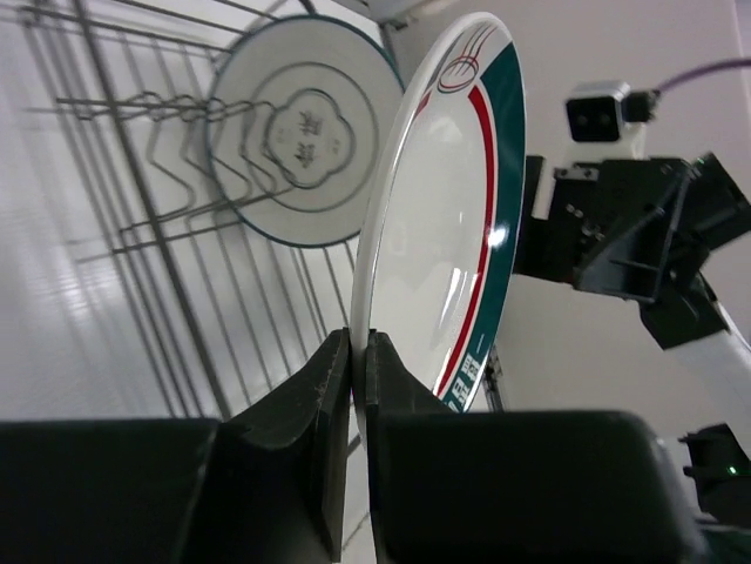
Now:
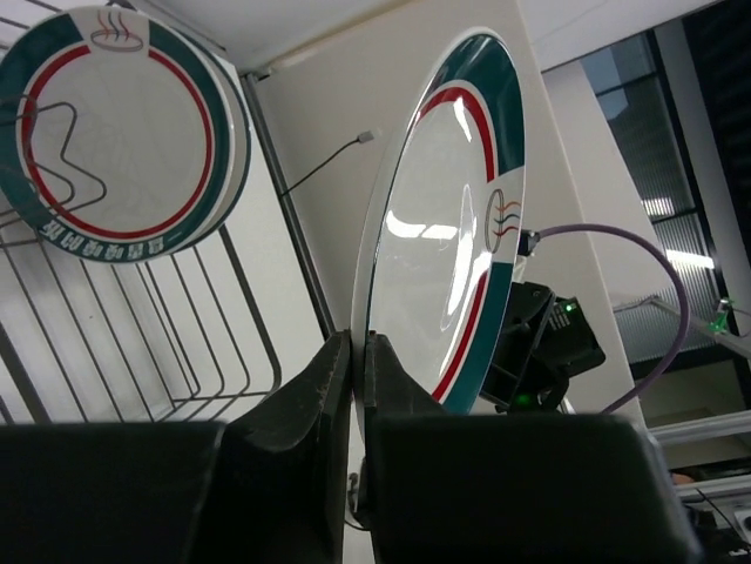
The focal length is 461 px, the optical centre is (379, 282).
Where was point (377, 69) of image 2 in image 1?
[523, 16]
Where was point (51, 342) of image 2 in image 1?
[228, 334]
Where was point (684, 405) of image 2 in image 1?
out of view
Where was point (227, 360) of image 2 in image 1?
hidden
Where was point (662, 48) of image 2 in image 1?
out of view
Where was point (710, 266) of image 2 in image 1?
out of view
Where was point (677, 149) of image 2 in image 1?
out of view
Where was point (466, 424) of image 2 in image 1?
on the gripper
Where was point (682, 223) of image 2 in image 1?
out of view
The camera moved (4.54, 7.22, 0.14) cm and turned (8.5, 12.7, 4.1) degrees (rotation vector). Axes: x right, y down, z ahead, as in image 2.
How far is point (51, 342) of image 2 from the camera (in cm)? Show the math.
Same point in image 1: (228, 334)
Lens distortion: small
Corrected for the turn = (228, 334) rotated by (-8.5, -12.7, -4.1) degrees = (104, 431)
Disparity in y = 431 - 342 = 89 px
Pixels from centre = 431 - 282 = 149 px
Depth = (focal length * move down - pixels from centre * move ahead) / disparity = (461 * 7.22 - 149 * 0.14) / 89 = (3328.42 - 20.86) / 89 = 3307.56 / 89 = 37.2 cm
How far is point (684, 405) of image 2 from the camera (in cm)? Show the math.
Same point in image 1: out of view, so can't triangulate
Depth by eye ≈ 369.4 cm
